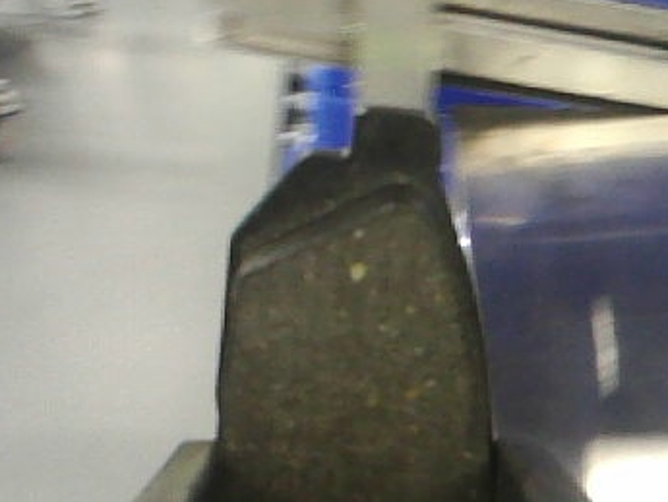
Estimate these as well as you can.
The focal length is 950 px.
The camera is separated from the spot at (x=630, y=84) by 82.5 centimeters.
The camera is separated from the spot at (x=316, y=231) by 11.9 centimeters.
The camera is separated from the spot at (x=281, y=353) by 11.9 centimeters.
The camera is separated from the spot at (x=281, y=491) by 11.8 centimeters.
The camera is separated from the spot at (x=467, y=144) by 73.5 centimeters.
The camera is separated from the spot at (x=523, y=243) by 64.0 centimeters.
